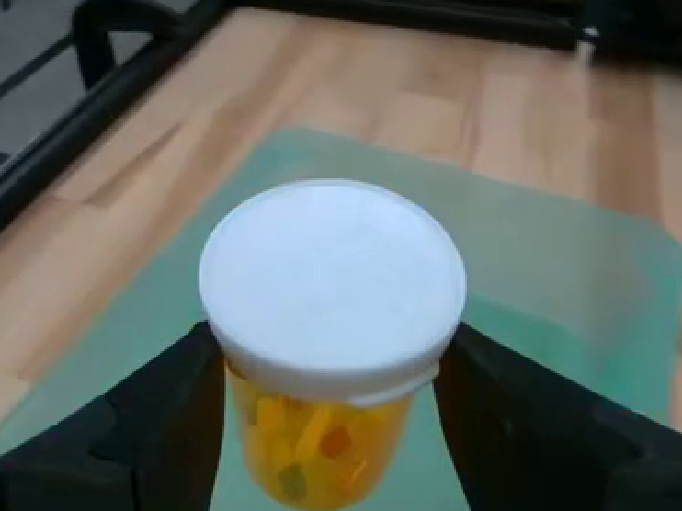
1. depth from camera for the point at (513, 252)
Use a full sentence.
The point at (513, 252) appears at a camera distance of 0.338 metres.
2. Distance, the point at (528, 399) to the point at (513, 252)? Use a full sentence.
The real-world distance between the point at (528, 399) and the point at (513, 252) is approximately 0.272 metres.
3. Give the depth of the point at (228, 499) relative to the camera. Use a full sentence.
The camera sees the point at (228, 499) at a depth of 0.233 metres.
